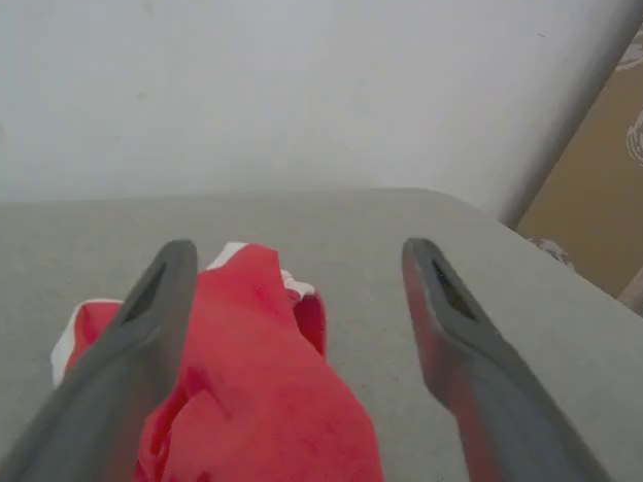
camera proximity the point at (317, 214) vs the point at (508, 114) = the point at (317, 214)
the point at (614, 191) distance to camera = 89 centimetres
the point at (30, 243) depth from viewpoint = 32 centimetres
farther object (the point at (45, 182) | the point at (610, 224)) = the point at (610, 224)
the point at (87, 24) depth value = 43 centimetres
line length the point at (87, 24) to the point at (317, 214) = 27 centimetres
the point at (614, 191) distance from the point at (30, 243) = 91 centimetres
